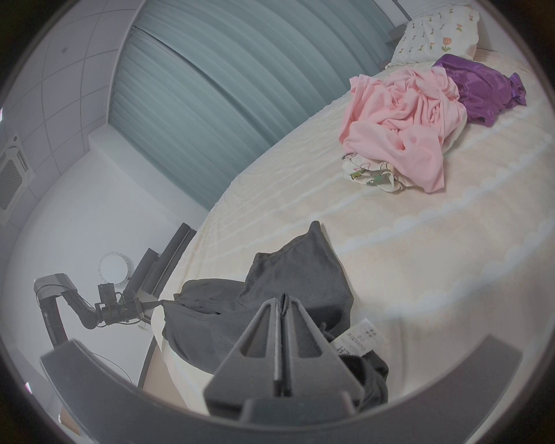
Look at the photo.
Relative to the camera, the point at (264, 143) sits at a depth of 1.470 m.
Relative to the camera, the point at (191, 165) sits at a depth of 1.857 m.
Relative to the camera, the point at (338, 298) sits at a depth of 0.125 m.
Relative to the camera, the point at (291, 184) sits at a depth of 0.389 m.
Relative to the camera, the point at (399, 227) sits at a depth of 0.130 m.
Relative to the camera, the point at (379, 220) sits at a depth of 0.151 m.
